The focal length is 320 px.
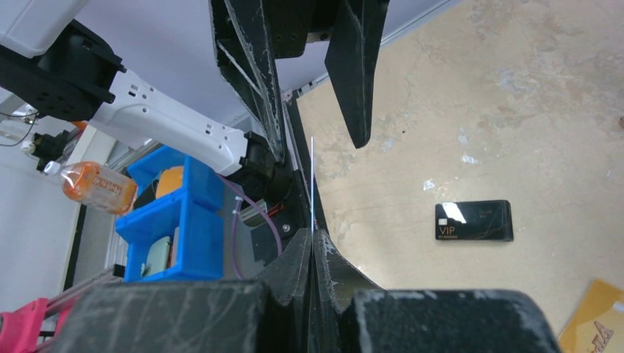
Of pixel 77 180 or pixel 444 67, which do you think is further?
pixel 77 180

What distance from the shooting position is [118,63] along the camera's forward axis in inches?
14.66

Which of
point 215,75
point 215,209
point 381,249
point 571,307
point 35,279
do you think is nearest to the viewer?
point 571,307

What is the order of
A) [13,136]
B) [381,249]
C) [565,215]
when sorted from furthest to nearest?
[13,136] > [381,249] > [565,215]

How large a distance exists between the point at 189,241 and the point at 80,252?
8.379 ft

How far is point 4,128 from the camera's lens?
100.8cm

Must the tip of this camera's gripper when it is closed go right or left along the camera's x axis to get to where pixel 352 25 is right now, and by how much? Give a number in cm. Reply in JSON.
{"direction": "right", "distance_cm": 2.1}

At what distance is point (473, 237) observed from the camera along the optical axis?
420 mm

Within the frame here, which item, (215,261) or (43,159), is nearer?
(215,261)

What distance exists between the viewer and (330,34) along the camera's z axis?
0.22 m

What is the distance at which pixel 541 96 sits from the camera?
1.528ft

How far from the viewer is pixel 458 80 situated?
0.55 m

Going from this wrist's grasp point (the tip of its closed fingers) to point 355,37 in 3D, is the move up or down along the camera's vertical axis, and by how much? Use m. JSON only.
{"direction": "up", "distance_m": 0.104}

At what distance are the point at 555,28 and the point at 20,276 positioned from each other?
9.518ft

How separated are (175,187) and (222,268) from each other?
0.611ft

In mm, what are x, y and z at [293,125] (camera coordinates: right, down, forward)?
(-55, -123, 709)

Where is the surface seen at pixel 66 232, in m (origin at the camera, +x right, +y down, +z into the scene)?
(-1.933, 0.399, 2.426)

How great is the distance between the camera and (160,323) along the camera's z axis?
3.1 centimetres

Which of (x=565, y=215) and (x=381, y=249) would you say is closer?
(x=565, y=215)

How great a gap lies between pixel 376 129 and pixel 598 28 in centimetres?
35.6

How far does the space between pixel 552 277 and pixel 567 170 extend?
0.14m

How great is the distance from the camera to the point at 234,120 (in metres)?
0.81

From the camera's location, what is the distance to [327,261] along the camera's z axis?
98 mm

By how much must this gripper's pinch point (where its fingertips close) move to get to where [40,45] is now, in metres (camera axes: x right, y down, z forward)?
(-0.261, -0.154, 0.151)

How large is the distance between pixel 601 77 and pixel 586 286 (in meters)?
0.29

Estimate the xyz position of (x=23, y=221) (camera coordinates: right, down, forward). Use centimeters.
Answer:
(-202.3, 28.1, 217.1)

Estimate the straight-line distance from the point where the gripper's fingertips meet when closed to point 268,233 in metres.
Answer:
0.47
